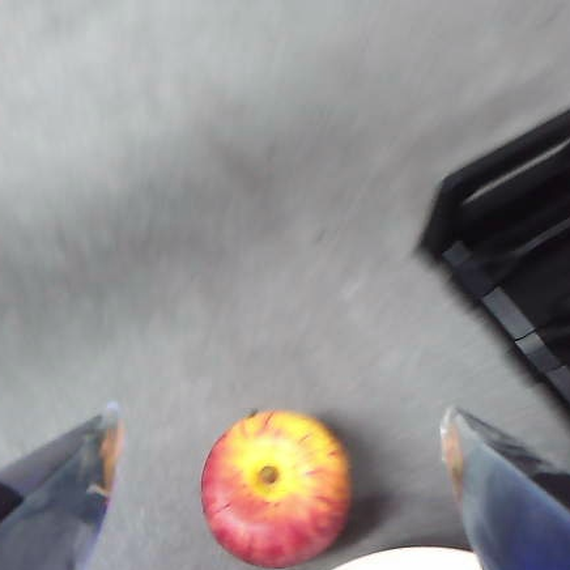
Is the apple located at (275,486) within 300 millimetres of the gripper's fingertips by straight-line distance?
Yes.
Image-space vertical direction of the rack located at (562,302) relative to the apple located at (275,486): up or down?
up
Sideways direction to move the gripper toward the rack located at (562,302)?
right
